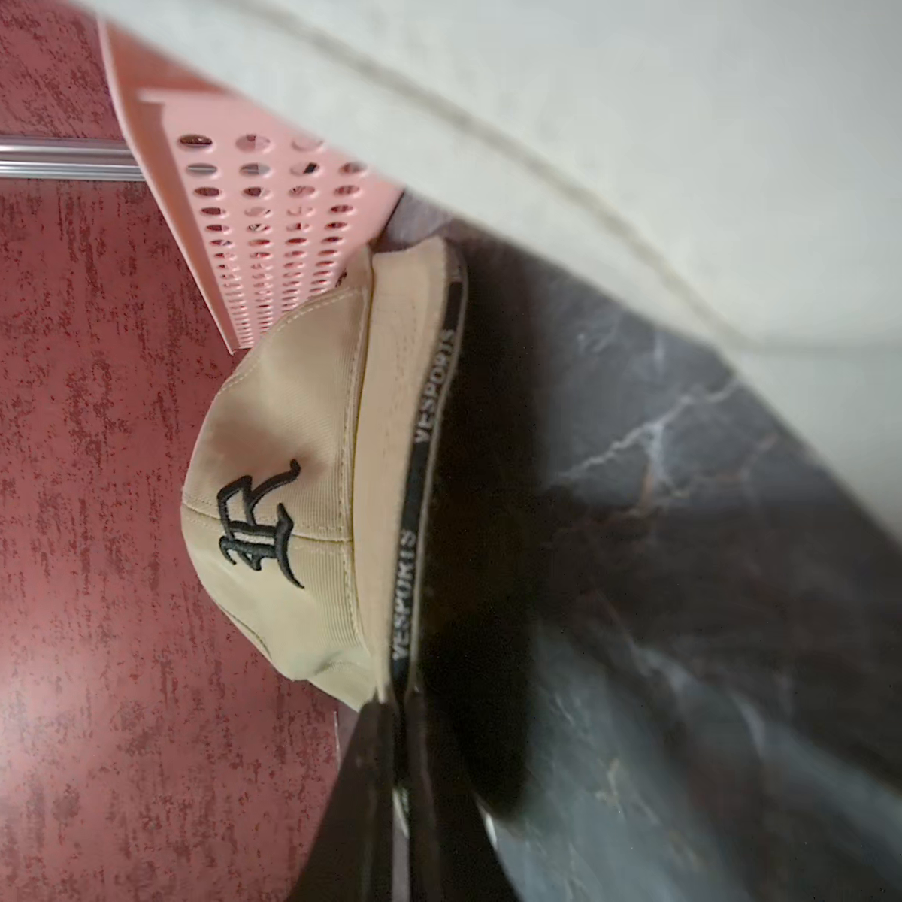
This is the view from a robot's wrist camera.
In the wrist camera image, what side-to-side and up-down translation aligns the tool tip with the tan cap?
31 mm left, 1 mm up.
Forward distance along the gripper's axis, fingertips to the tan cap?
About 82 mm.
